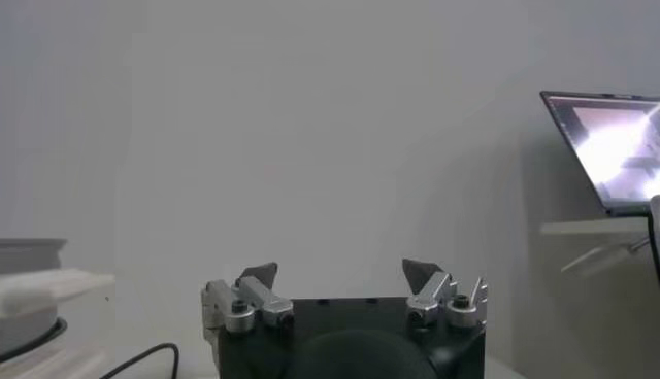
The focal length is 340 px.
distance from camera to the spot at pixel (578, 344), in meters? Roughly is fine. 0.64 meters
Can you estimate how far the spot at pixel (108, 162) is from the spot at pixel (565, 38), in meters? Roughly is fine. 0.89 meters
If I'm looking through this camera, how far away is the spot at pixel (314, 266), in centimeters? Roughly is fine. 56 centimeters
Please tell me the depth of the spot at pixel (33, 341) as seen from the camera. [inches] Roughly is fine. 9 inches
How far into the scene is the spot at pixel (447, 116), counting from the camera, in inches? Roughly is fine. 25 inches
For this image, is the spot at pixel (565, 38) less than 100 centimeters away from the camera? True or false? true
